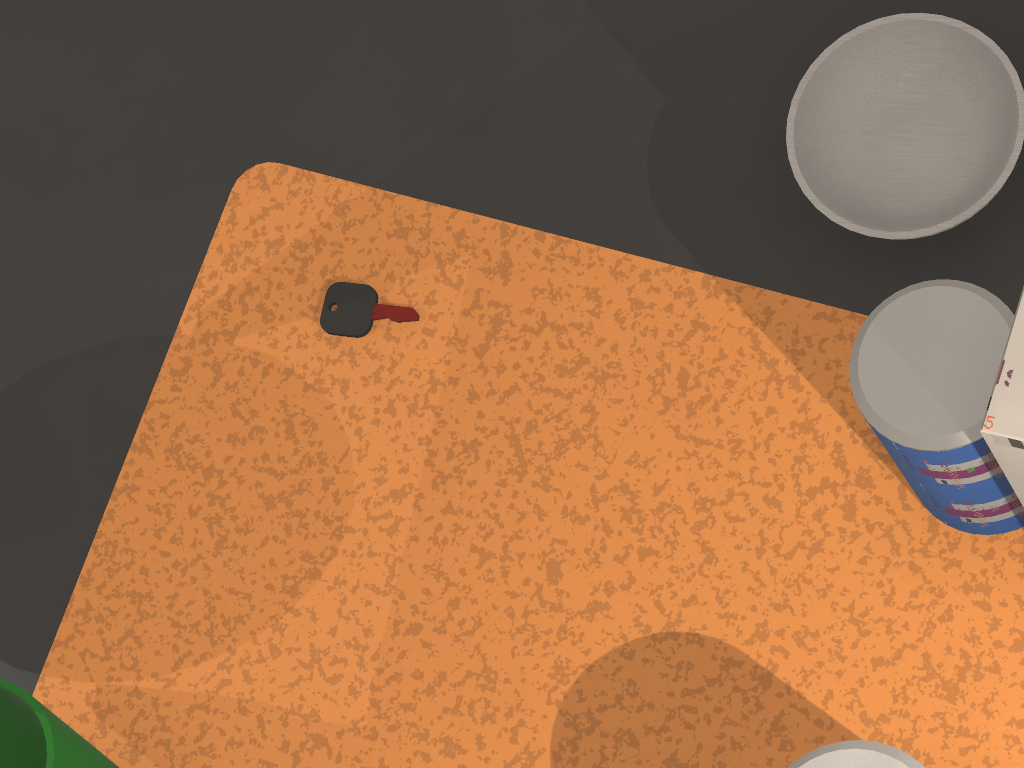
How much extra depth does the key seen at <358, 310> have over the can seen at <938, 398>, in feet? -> 0.7
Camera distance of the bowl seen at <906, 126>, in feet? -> 4.7
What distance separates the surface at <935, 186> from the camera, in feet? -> 4.6
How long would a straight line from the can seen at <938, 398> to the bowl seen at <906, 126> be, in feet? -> 0.7
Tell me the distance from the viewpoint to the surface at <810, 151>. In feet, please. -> 4.6
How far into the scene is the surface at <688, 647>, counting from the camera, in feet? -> 4.5
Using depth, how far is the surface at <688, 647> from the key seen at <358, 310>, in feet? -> 0.7
